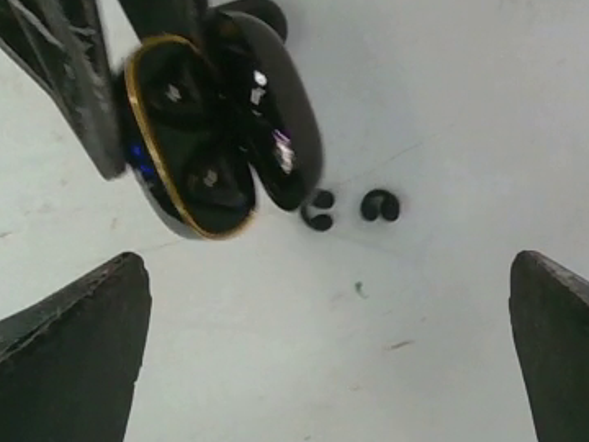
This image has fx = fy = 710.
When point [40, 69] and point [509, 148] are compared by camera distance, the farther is point [509, 148].
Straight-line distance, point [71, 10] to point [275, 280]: 29.5 centimetres.
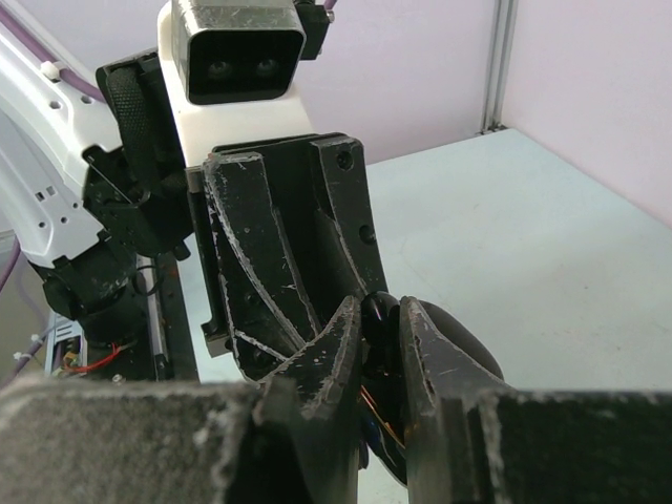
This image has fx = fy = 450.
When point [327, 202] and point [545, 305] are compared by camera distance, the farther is point [545, 305].
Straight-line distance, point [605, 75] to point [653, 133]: 12.6 centimetres.
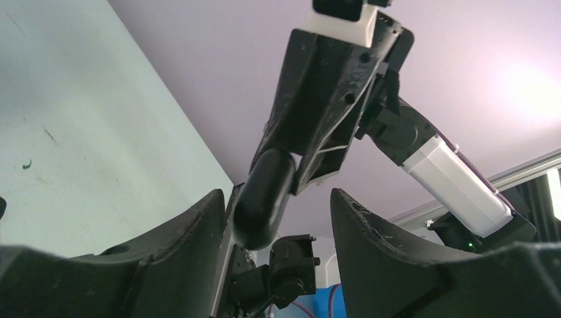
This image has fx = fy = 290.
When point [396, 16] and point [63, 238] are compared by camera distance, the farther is point [396, 16].
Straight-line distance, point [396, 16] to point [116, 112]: 53.6 centimetres.
